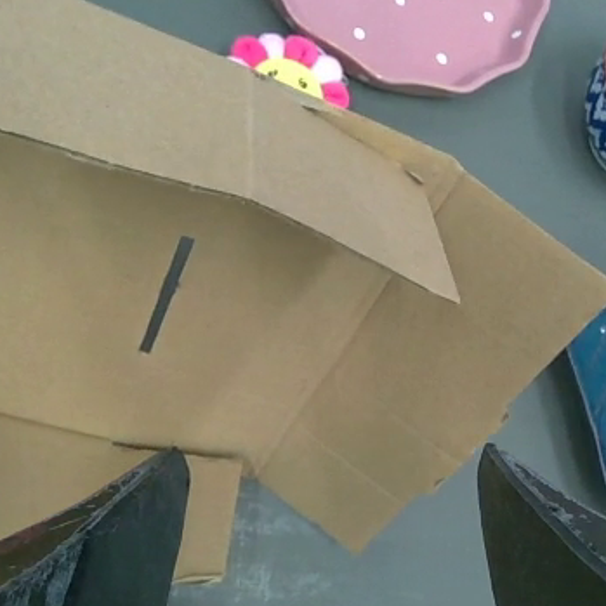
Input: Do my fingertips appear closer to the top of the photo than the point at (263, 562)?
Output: Yes.
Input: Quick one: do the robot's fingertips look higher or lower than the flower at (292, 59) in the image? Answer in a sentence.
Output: The robot's fingertips are lower in the image.
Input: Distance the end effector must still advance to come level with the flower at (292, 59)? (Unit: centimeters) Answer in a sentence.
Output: Along the gripper's pointing direction, the flower at (292, 59) lies ahead of the fingertips by 26.0 centimeters.
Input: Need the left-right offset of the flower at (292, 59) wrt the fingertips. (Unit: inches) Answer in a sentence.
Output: The left/right gap between the gripper fingers and the flower at (292, 59) measures 0.9 inches to the left.
